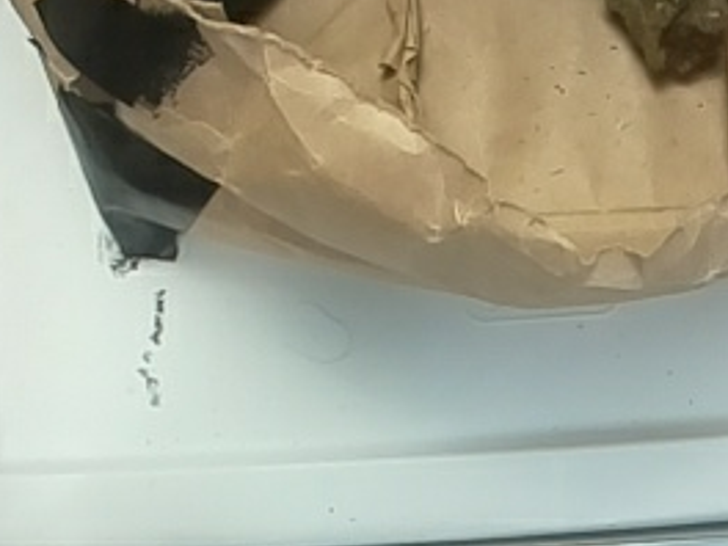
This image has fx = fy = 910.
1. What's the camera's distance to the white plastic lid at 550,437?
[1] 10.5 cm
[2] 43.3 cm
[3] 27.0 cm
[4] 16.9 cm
3
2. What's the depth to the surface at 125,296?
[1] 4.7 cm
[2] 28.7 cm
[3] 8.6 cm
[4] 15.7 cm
2
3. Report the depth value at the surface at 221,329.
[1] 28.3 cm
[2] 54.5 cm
1
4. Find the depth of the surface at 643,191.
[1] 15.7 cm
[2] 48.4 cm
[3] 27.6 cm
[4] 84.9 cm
3
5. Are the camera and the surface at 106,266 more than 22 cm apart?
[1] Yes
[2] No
1
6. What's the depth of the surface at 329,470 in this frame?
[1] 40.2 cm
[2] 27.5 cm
2
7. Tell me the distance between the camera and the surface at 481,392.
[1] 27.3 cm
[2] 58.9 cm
1
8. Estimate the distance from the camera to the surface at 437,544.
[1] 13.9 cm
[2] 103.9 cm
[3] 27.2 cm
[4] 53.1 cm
3
